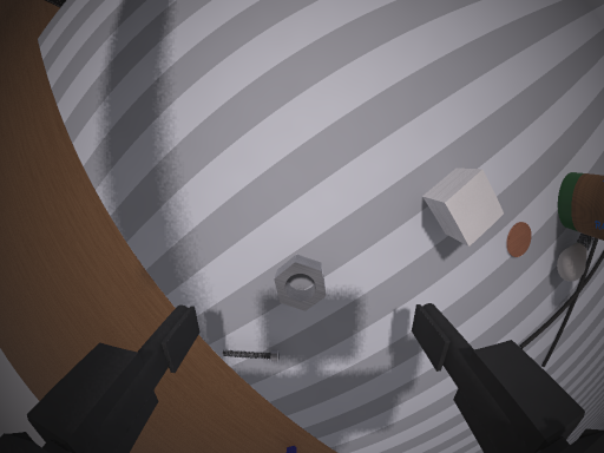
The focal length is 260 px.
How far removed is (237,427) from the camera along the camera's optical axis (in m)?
1.31

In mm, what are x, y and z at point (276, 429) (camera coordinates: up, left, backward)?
(-1260, 157, -1293)

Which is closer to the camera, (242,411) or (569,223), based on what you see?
(569,223)

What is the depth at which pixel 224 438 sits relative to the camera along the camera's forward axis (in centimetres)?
135.2

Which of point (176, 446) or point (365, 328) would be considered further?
point (176, 446)

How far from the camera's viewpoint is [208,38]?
0.12 metres

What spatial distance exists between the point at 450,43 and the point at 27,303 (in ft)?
8.82

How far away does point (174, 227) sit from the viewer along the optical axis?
0.15 m

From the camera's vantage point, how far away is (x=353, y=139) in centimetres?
13.4

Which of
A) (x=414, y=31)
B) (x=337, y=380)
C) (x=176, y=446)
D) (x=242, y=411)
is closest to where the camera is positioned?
(x=414, y=31)

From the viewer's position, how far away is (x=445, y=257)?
0.14m

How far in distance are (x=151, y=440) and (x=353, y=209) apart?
2619 millimetres

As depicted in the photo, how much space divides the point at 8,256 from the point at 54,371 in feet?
3.67

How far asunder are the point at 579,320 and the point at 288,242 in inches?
12.36

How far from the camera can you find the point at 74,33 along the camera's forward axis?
0.387 feet

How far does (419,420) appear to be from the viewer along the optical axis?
0.587 feet

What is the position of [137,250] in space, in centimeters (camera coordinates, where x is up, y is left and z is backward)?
(-1.6, 11.0, -15.3)
